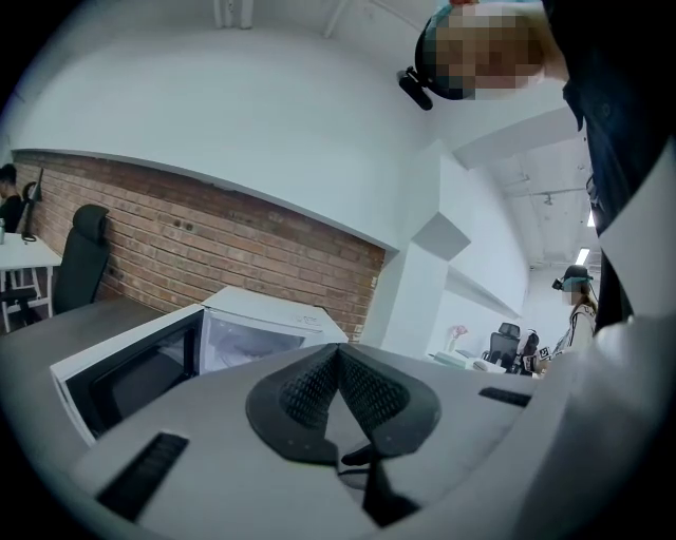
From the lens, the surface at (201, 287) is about 61 centimetres away.
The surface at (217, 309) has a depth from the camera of 35 centimetres.
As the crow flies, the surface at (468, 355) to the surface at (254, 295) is 198 centimetres.
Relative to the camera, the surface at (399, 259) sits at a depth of 85 centimetres.
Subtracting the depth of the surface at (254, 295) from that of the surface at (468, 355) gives 67 centimetres.
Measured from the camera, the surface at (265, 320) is 40 centimetres away.
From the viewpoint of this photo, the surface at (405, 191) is 87 centimetres away.
